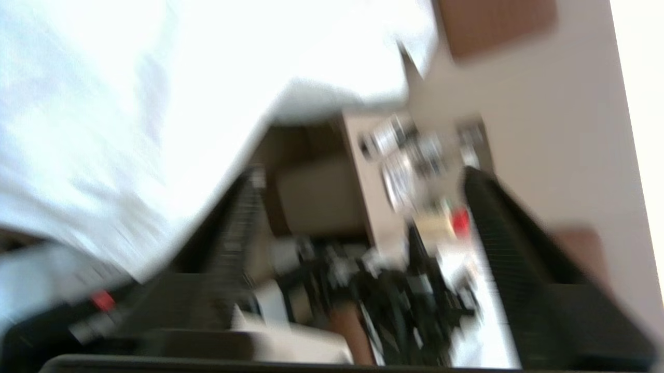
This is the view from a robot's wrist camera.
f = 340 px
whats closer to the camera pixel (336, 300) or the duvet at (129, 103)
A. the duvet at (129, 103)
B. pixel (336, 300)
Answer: A
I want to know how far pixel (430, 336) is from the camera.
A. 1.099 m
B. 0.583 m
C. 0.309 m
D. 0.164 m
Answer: B
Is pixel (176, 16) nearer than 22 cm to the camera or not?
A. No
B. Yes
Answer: A
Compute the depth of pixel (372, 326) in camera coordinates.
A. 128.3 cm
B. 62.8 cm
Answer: B
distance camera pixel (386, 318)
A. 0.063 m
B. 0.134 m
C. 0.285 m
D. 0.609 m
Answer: D
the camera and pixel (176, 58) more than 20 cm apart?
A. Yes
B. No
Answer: A
